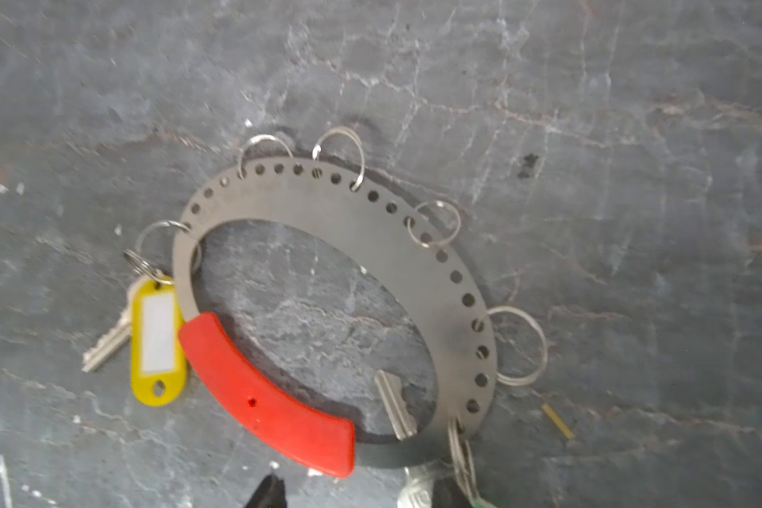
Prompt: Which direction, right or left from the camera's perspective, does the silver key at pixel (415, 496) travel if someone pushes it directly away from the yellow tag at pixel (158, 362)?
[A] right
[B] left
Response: [A] right

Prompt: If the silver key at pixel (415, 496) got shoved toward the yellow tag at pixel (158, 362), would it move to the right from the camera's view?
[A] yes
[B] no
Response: [B] no

